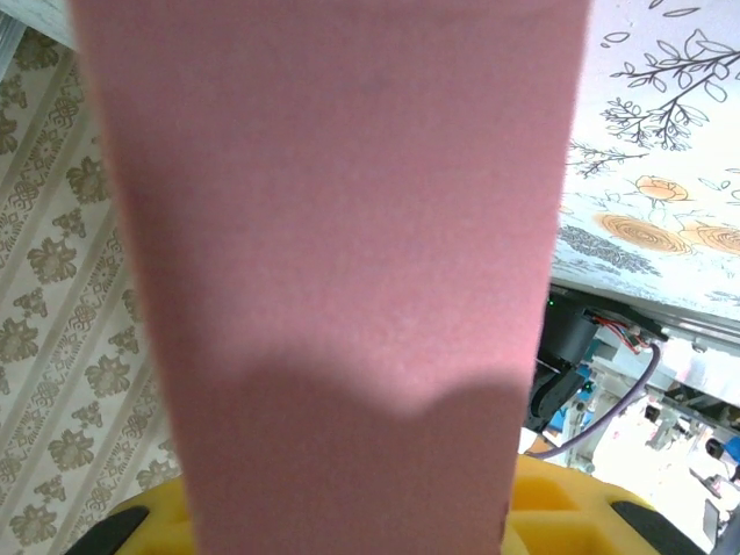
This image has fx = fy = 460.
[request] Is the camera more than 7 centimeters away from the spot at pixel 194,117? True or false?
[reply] False
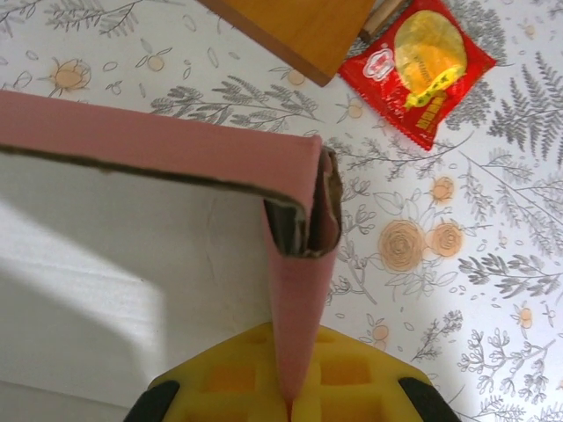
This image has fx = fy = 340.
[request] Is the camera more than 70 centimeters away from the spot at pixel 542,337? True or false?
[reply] False
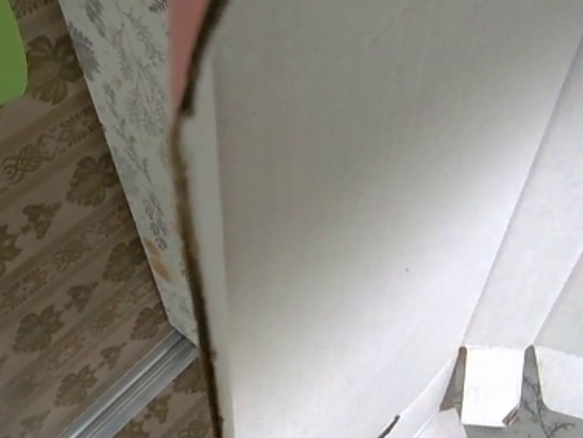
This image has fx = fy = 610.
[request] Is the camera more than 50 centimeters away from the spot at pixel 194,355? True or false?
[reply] True
